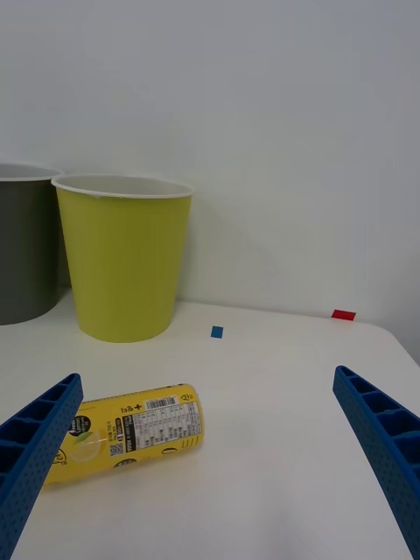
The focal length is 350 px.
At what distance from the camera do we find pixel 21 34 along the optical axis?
534mm

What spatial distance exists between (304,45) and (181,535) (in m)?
0.64

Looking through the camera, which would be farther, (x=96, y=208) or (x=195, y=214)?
(x=195, y=214)

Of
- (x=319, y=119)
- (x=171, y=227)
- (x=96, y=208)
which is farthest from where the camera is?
(x=319, y=119)

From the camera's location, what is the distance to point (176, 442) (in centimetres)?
32.7

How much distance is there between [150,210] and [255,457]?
314mm

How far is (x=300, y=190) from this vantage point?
23.75 inches

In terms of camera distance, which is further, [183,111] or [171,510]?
[183,111]

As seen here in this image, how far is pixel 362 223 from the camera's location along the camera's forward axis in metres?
0.62

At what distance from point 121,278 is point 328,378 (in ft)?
1.09

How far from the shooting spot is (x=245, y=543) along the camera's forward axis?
0.28 meters

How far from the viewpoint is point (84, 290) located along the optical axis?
502mm

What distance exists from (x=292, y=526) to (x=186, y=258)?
46.3cm

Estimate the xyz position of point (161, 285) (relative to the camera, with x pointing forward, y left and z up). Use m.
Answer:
(0.522, 0.068, -0.005)

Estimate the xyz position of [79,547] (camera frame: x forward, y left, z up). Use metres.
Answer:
(0.264, 0.099, -0.206)

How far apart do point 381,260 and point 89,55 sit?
24.20 inches

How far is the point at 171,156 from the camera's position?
59.3cm

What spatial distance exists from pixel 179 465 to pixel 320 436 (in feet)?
0.55

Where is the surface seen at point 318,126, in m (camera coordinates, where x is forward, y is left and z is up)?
(0.562, -0.185, 0.257)

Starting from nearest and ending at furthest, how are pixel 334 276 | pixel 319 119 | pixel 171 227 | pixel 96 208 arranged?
1. pixel 96 208
2. pixel 171 227
3. pixel 319 119
4. pixel 334 276

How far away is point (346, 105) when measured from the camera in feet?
1.80

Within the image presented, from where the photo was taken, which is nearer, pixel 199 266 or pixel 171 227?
pixel 171 227

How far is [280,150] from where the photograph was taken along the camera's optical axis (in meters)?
0.58
